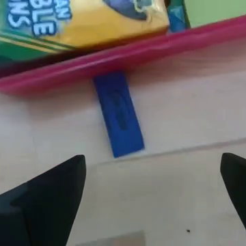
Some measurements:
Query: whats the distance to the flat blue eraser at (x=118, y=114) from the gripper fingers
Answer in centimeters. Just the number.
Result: 3.8
